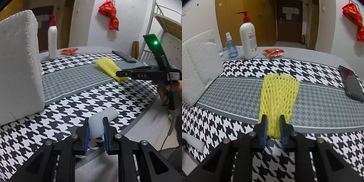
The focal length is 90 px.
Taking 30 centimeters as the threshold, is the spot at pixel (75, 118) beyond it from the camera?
Nope.
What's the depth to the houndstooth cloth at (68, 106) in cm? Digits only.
15.7
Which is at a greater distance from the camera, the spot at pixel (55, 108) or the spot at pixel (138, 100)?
spot at pixel (138, 100)
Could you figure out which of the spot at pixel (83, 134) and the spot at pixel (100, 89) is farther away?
spot at pixel (100, 89)
